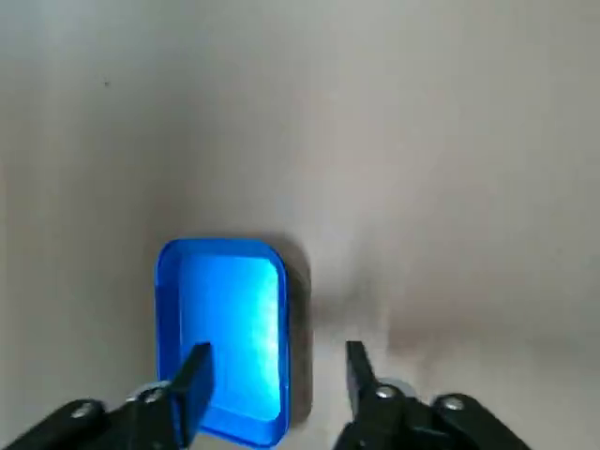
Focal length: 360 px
distance from the single small blue tray at x=225, y=319 to point x=118, y=96: 172 mm.
camera range to the single small blue tray at x=225, y=319: 212 mm.
depth reading for point x=118, y=96: 252 mm.
point x=575, y=217 z distance from camera: 139 mm.
point x=563, y=302 vs point x=316, y=230 nearer: Point x=563, y=302.
point x=575, y=85 distance from viewpoint: 139 mm.
point x=406, y=311 camera distance: 169 mm.
